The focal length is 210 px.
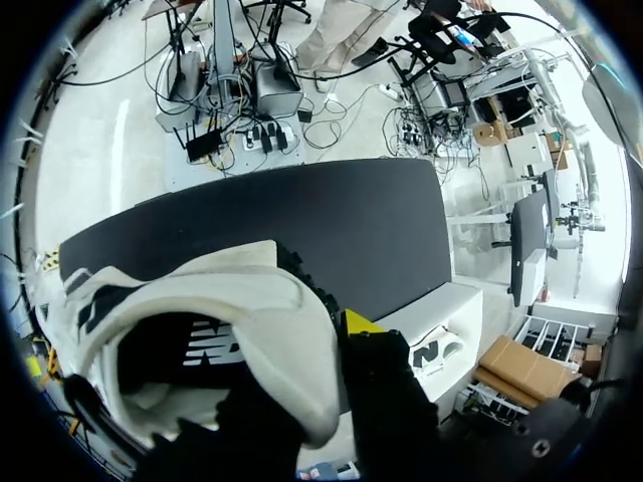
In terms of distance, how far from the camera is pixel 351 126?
132.3 centimetres

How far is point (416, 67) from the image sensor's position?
1504 mm

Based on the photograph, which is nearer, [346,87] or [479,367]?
[346,87]

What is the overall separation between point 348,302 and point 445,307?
24.7 centimetres

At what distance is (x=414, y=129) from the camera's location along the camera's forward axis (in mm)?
1459

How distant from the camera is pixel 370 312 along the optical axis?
49.5cm

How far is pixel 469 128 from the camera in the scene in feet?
5.230

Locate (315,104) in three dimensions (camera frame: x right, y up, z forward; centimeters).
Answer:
(-8.7, 87.0, 123.4)

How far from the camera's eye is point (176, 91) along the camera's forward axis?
0.633 meters

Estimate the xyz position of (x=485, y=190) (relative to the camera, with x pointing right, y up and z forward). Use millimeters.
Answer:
(1791, 501, 1896)

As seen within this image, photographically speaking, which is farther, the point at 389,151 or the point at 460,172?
the point at 460,172

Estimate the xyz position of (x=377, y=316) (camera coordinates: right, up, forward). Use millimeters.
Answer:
(123, -212, 502)

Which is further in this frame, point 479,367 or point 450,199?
point 479,367

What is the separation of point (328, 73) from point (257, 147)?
0.755 meters

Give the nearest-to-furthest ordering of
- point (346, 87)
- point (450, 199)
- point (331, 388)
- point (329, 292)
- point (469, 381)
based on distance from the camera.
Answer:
1. point (331, 388)
2. point (329, 292)
3. point (346, 87)
4. point (450, 199)
5. point (469, 381)

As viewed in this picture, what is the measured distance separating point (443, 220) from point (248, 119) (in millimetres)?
1055

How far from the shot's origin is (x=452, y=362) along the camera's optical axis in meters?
0.489

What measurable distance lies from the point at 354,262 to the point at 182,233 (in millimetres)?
381

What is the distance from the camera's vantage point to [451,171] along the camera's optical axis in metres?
1.663

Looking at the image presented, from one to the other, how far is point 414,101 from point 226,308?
2.007 m

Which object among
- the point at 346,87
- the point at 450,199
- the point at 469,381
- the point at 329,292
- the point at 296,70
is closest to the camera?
the point at 329,292

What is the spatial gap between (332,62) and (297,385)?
4.869 feet

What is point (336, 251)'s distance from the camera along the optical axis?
46.4 centimetres
